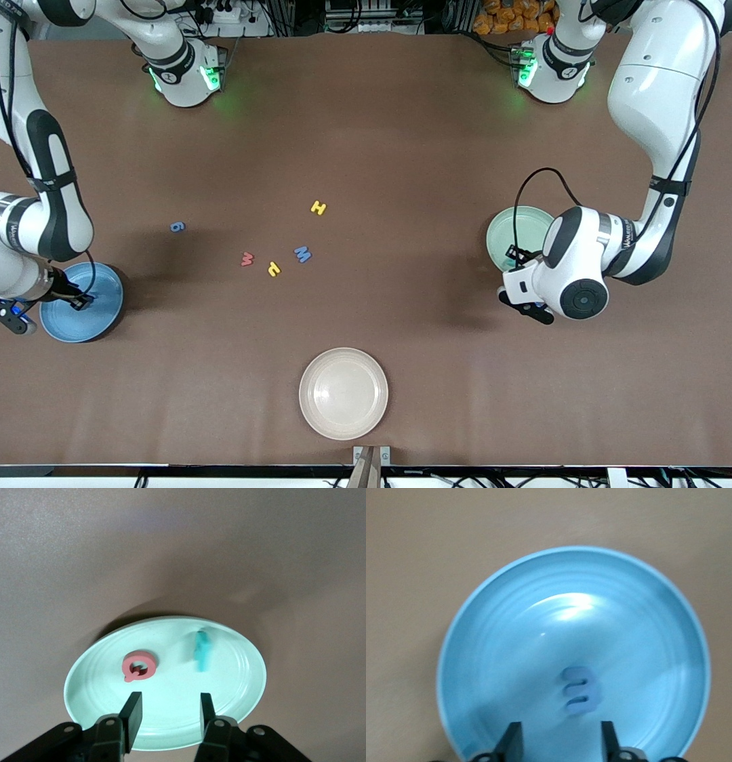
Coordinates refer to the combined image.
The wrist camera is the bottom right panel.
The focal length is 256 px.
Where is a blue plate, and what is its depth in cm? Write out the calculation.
Position in the image: (498, 612)
Endpoints: (443, 728), (694, 614)
Size in pixels = sqrt((694 - 443)^2 + (728 - 614)^2) = 276 px
True size ≈ 19.4 cm
Distance from the camera = focal length * true size / size in pixels = 256 * 19.4 / 276 = 18.0 cm
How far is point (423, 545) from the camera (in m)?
0.183
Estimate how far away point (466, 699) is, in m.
0.184
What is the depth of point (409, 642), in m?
0.189
